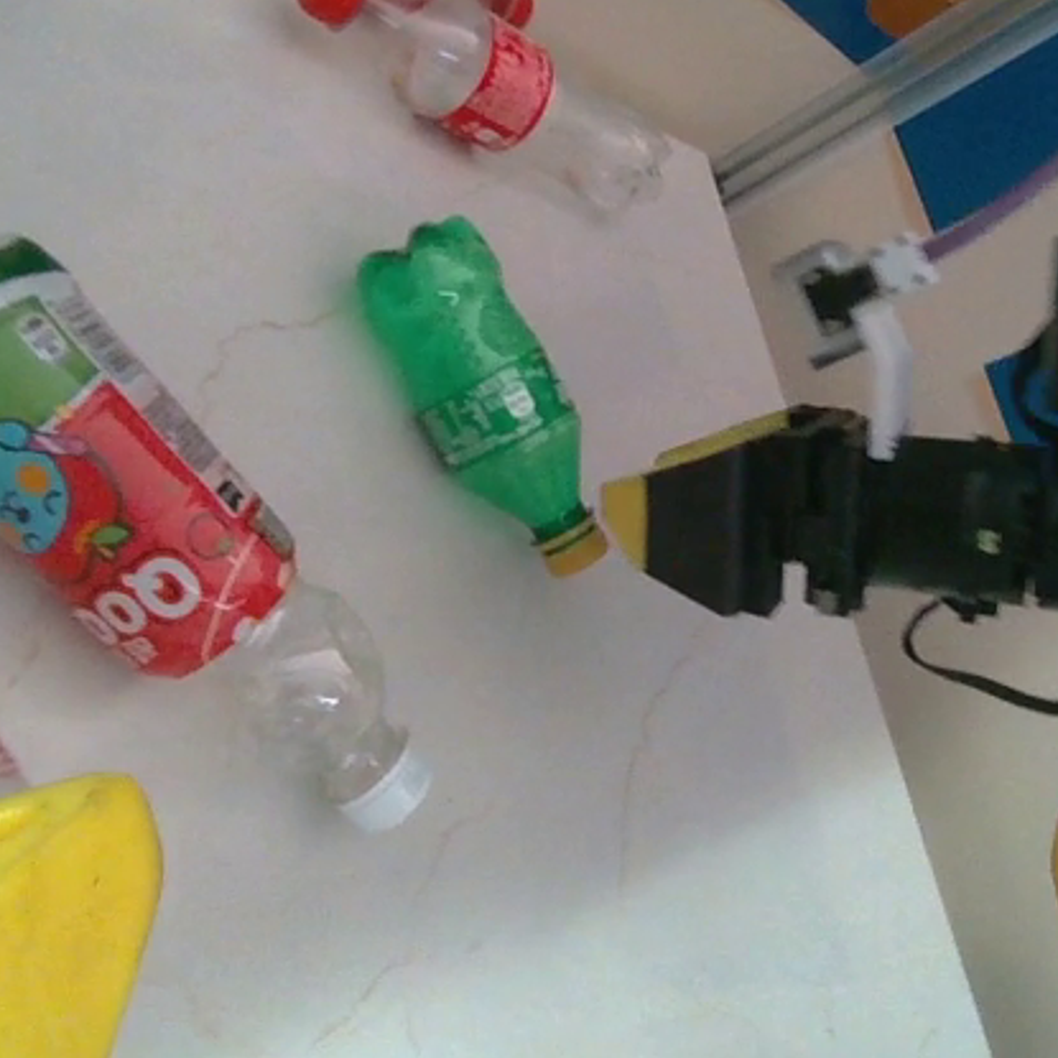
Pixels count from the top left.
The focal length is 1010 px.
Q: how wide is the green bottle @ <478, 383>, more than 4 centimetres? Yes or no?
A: yes
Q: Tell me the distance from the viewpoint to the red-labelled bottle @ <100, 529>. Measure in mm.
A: 266 millimetres
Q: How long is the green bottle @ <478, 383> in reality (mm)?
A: 146 millimetres
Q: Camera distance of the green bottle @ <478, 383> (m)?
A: 0.415 metres
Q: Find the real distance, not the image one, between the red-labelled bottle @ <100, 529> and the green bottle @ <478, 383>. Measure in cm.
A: 17.8 centimetres
